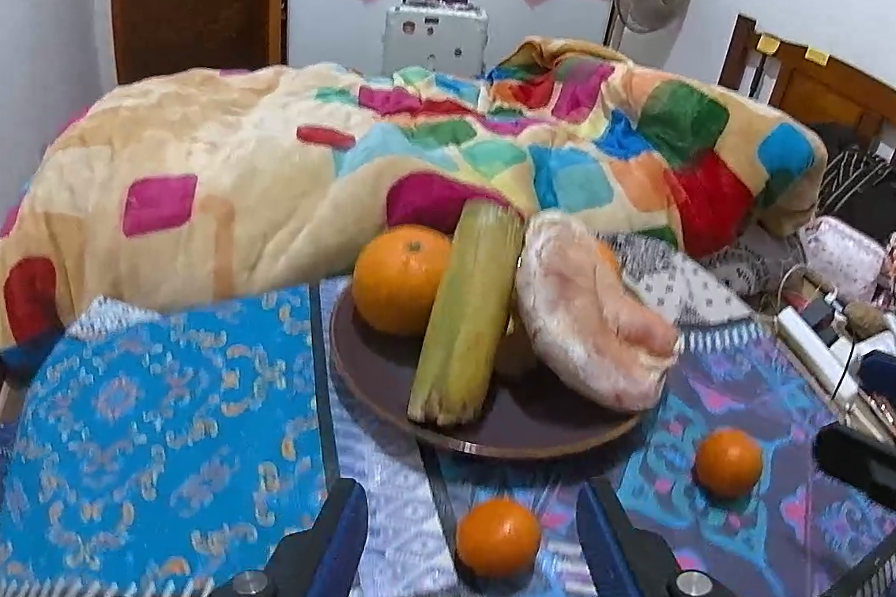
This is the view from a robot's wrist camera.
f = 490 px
breadth of the loose tangerine:
33 mm
depth to the plate:
240 mm
dist the plate located at (528, 422) to the thick comforter located at (394, 171):
337 mm
